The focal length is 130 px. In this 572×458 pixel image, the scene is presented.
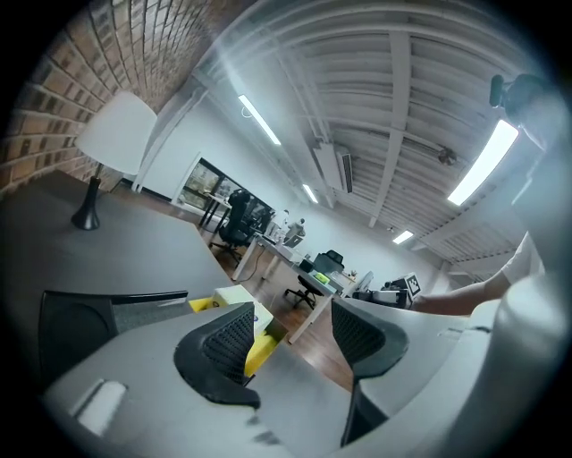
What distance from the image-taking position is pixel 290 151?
3276mm

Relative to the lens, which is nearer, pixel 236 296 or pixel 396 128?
pixel 236 296

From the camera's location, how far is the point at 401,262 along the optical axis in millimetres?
3390

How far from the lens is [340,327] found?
91 mm

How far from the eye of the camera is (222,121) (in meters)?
2.481

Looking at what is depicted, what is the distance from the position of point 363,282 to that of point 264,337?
4.184m

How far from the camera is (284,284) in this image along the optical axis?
263.5 cm

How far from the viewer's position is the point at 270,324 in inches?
13.14

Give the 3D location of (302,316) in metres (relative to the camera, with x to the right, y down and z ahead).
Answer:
(0.206, 1.334, 1.856)

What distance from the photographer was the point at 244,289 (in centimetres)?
34.1

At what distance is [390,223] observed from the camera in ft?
11.904

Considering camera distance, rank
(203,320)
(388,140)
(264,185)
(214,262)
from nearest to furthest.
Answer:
(203,320)
(214,262)
(388,140)
(264,185)

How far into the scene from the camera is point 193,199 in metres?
3.051

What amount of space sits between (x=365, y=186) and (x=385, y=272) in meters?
2.664

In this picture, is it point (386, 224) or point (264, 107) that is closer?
point (264, 107)

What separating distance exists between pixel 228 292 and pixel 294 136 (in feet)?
10.450

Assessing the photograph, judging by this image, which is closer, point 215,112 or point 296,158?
point 215,112

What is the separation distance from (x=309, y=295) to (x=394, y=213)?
9.980ft

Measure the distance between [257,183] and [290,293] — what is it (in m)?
3.444

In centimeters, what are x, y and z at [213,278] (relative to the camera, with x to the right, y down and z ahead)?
(-26.6, 17.2, 41.9)

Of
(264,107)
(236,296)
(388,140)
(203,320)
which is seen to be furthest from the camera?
(264,107)

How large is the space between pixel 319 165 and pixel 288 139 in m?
0.966

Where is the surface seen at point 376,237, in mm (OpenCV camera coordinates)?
(2818, 257, 3890)
